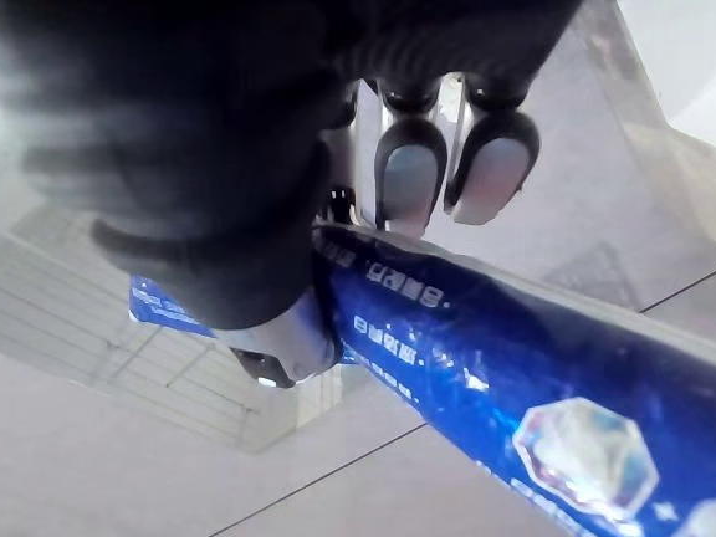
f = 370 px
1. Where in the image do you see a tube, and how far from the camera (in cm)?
(494, 353), 7.1 cm
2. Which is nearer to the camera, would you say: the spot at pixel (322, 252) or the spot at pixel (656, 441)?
the spot at pixel (656, 441)
